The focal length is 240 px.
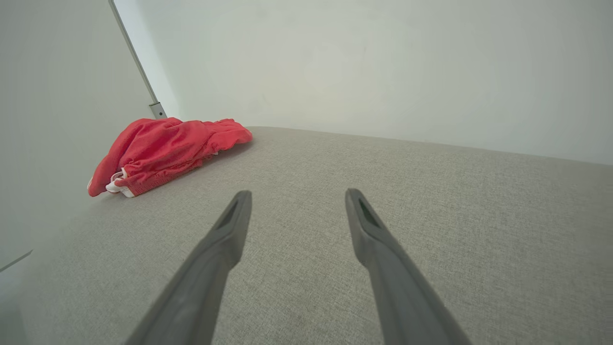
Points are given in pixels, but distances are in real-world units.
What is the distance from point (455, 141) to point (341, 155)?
0.308 meters

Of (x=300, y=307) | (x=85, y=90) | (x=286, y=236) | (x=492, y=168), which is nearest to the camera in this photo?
(x=300, y=307)

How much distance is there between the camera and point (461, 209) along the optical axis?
0.221m

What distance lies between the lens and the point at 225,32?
70.0cm

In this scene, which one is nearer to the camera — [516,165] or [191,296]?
[191,296]

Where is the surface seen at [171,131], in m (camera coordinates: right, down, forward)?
(-0.216, -0.095, 0.363)

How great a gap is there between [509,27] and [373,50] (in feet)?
0.777

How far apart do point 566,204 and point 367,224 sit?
24.6 cm

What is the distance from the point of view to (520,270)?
0.164 metres

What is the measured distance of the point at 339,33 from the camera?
520mm

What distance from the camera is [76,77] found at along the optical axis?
755 millimetres

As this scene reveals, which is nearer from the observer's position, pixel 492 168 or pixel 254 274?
pixel 254 274

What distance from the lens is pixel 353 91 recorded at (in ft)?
1.878

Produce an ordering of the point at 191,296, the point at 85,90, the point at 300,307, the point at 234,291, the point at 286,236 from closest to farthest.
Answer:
the point at 191,296
the point at 300,307
the point at 234,291
the point at 286,236
the point at 85,90

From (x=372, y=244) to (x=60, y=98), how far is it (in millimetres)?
1125

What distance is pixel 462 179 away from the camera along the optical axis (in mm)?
259

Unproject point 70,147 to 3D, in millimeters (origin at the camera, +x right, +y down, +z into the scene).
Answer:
(-843, -157, 787)

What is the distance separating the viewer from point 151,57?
38.44 inches

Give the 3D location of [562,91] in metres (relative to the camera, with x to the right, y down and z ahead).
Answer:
(0.423, -0.167, 0.366)

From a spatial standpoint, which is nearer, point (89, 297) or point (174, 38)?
point (89, 297)

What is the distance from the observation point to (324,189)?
0.284 metres

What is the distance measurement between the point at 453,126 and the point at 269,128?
1.339ft

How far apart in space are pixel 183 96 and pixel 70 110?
1.272 feet
